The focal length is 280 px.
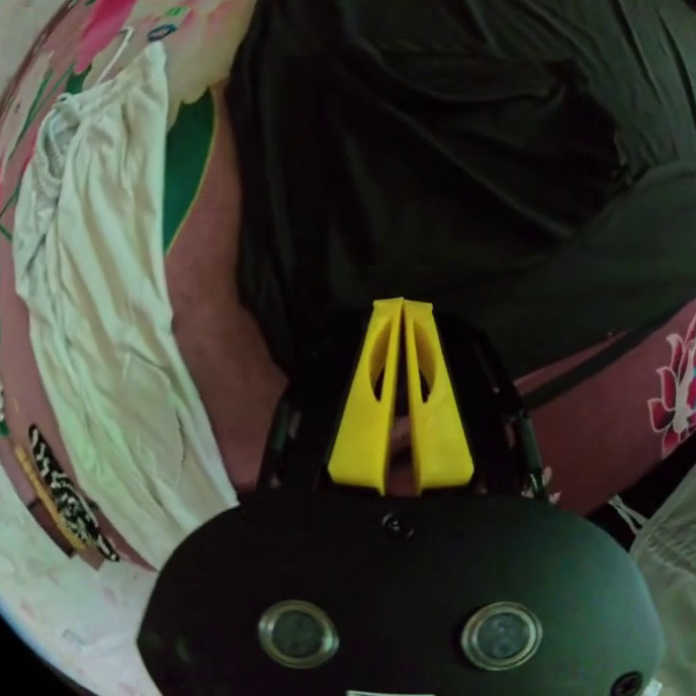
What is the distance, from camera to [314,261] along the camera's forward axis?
172 millimetres

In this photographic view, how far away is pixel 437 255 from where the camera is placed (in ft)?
0.511

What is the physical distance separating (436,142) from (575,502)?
32.3cm

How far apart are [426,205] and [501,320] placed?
0.085 m

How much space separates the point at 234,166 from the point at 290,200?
60mm

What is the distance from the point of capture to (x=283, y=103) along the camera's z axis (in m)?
0.152

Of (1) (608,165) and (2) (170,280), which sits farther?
(2) (170,280)

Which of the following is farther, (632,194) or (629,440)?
(629,440)

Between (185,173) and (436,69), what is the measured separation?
204 mm

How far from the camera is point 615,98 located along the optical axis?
0.305ft

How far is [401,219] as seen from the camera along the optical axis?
6.11 inches

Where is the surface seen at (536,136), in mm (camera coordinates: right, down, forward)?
(117, -136, 122)

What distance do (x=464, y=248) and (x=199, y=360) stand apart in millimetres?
210

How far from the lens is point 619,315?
0.140 meters

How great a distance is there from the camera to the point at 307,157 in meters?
0.158

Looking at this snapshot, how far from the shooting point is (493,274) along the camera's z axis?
152 millimetres

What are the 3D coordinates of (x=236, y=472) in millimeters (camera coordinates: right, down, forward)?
(-102, 112, 239)

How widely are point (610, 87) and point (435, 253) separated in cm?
21.4

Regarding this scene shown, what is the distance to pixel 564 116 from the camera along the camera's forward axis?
0.111 meters

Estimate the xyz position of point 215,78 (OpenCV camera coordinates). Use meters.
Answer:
(-0.129, -0.217, 0.161)
